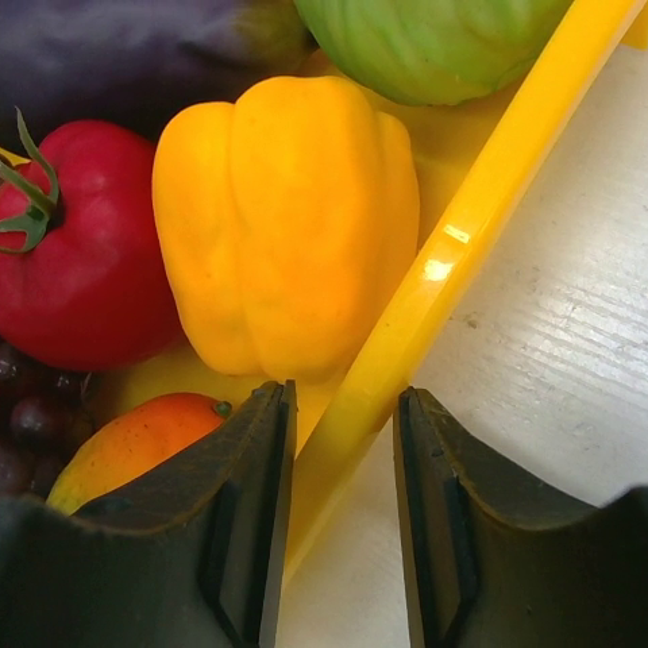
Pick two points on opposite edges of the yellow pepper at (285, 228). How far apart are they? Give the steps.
Actual size ~ 6.9 cm
Endpoints: (157, 228), (417, 228)
Size in pixels = 417 - 157 = 260 px
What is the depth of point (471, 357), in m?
0.190
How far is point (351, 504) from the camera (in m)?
0.199
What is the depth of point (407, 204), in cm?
15.5
